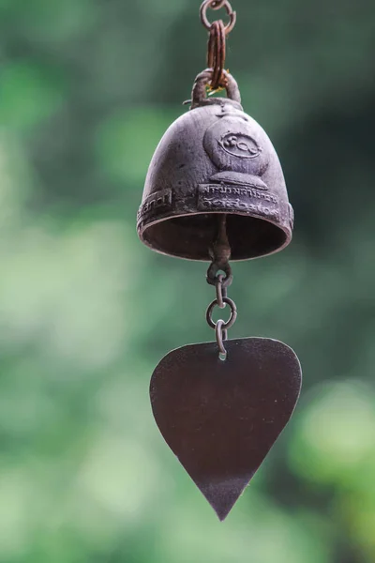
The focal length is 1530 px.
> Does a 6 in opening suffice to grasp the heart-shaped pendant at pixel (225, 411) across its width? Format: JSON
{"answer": true}
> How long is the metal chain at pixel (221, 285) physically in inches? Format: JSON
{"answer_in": 2.1}
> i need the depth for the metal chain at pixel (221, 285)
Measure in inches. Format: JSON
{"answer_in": 23.4}
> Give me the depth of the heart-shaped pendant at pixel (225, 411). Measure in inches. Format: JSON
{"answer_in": 23.3}
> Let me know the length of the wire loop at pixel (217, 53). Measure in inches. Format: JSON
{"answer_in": 1.1}
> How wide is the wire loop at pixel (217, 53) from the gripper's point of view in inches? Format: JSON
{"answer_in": 0.3}
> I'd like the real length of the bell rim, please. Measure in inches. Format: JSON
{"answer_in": 2.4}
